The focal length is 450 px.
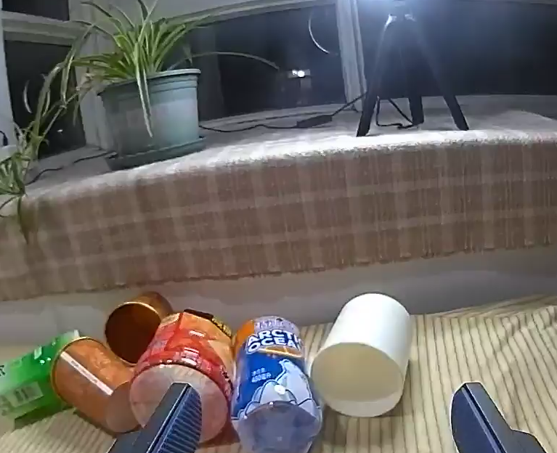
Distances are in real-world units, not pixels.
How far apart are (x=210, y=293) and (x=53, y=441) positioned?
24.3 centimetres

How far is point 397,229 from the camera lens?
458 mm

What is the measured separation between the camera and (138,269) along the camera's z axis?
0.507 metres

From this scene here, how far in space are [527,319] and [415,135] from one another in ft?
0.750

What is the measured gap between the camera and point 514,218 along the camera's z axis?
43.6 centimetres

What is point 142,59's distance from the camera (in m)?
0.537

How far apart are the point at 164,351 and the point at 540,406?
294 millimetres

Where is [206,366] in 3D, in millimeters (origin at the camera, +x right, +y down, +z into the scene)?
(-54, 101, 313)

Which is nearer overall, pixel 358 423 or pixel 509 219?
pixel 358 423

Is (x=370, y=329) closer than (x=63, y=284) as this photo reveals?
Yes

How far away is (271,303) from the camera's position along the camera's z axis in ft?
1.640

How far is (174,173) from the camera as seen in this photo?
470 millimetres

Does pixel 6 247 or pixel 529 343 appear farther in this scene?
pixel 6 247

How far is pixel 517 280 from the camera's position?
18.14 inches

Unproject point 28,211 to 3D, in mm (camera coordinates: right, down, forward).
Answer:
(-315, -26, 500)

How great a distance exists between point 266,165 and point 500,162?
0.243m

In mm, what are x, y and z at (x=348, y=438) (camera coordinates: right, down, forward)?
(51, 159, 308)

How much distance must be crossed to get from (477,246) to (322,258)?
0.171 m

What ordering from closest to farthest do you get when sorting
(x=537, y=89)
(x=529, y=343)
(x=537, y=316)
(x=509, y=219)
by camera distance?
1. (x=529, y=343)
2. (x=537, y=316)
3. (x=509, y=219)
4. (x=537, y=89)

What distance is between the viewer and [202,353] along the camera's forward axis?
0.323m

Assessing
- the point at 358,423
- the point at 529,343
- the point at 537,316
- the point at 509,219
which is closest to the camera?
the point at 358,423

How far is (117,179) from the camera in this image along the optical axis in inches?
19.06

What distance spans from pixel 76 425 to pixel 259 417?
0.683ft
